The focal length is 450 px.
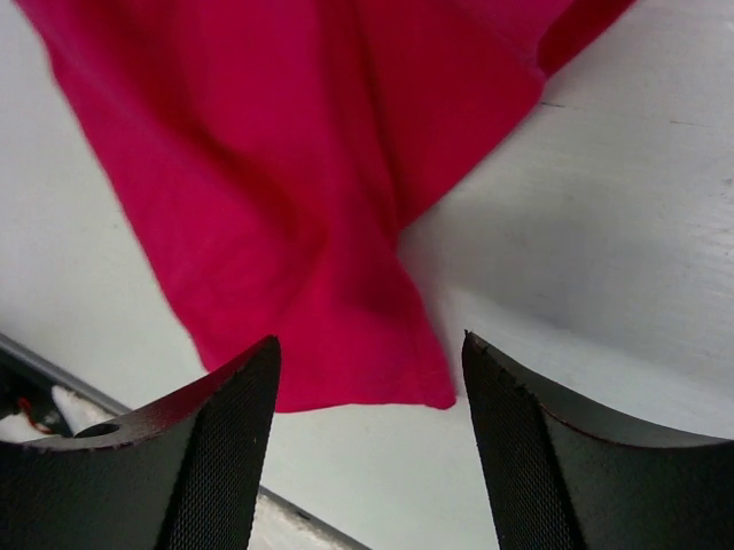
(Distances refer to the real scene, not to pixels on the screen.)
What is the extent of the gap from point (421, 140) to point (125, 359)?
0.294m

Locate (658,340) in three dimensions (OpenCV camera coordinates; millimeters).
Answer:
(92, 19, 145)

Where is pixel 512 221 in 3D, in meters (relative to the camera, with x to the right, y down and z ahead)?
(0.046, -0.020, 0.151)

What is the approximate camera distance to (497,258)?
16.0 centimetres

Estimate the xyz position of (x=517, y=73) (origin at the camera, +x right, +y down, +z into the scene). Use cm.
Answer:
(3.9, -5.8, 12.5)

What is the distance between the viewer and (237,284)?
188mm

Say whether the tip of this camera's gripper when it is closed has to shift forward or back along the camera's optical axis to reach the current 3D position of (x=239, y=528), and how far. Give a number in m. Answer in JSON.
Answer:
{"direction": "back", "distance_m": 0.044}

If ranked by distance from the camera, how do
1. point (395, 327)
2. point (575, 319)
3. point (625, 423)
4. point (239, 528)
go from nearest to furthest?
point (625, 423)
point (239, 528)
point (575, 319)
point (395, 327)

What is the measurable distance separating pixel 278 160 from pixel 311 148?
0.053 ft

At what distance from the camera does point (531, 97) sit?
0.126 metres

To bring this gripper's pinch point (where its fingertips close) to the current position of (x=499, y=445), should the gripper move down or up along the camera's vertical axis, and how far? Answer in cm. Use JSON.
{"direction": "down", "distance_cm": 2.2}

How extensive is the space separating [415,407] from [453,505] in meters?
0.062

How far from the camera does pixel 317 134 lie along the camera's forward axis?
0.466ft

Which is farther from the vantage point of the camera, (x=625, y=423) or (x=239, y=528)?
(x=239, y=528)

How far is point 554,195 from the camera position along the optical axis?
0.141 meters

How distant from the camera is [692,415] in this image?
0.493ft

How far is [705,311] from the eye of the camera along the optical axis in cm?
13.4

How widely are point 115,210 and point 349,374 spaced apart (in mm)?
171

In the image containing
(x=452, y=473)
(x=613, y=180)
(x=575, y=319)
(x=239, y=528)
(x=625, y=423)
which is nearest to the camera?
(x=625, y=423)

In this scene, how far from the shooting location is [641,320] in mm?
144

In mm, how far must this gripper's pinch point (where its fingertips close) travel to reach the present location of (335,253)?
37

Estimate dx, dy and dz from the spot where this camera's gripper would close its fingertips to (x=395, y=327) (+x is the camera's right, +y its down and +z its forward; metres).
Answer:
(0.009, 0.000, 0.033)

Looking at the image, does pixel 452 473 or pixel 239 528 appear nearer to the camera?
pixel 239 528

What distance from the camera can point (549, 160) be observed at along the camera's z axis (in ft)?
0.451

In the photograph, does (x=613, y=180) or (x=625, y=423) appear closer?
(x=625, y=423)

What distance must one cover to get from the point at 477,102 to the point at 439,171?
2.5cm

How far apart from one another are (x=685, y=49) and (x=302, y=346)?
16.7 centimetres
